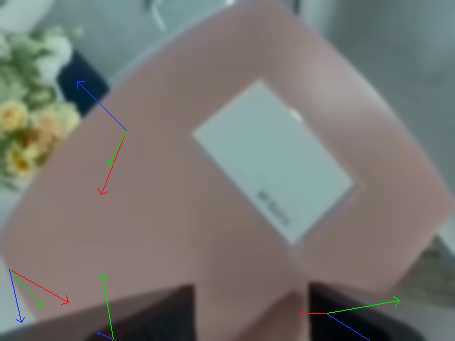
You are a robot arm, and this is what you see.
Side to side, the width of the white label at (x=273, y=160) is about 0.056 metres.
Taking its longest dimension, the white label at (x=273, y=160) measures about 0.089 metres.
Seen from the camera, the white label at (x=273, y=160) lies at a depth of 0.119 metres.
